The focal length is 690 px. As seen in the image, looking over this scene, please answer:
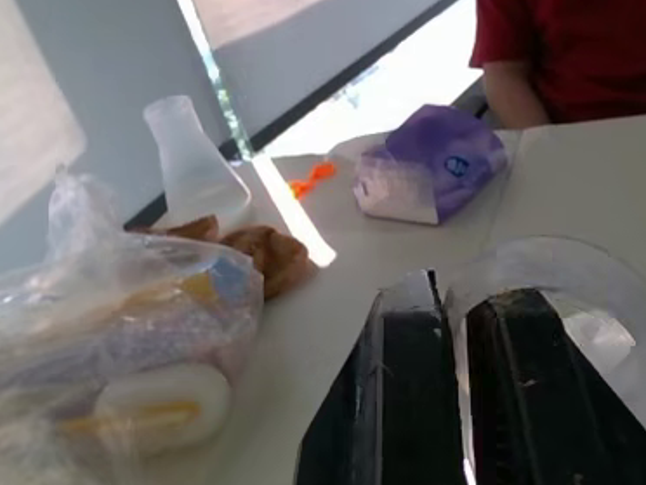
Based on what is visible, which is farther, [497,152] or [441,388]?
[497,152]

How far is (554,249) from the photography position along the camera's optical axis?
8.4cm

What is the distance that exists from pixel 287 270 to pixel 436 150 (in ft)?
0.565

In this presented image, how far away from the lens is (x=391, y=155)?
23.54 inches

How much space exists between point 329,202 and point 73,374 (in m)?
0.323

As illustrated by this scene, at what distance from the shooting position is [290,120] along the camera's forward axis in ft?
4.143

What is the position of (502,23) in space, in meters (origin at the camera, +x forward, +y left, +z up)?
(1.037, -0.277, 0.339)

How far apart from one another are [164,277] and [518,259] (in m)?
0.420

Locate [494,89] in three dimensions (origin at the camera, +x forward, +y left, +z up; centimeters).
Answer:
(106.1, -26.9, 24.1)

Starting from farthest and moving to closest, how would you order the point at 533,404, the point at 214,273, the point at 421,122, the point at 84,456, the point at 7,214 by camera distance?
the point at 7,214 > the point at 421,122 > the point at 214,273 > the point at 84,456 > the point at 533,404

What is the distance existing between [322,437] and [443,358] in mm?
15

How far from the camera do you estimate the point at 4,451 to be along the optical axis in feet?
1.302

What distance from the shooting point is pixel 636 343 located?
0.302 feet

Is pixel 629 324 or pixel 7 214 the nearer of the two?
pixel 629 324

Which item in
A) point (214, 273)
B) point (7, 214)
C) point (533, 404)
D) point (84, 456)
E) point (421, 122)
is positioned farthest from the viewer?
point (7, 214)

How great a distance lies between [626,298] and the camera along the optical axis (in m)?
0.089

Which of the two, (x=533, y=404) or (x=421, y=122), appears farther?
(x=421, y=122)

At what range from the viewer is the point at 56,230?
58.4 centimetres

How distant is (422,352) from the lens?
2.85 inches

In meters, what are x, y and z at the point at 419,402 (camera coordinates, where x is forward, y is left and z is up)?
(0.066, -0.009, -0.015)

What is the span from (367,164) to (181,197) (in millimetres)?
205

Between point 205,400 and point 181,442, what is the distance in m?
0.028

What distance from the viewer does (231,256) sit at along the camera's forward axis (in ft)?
1.602
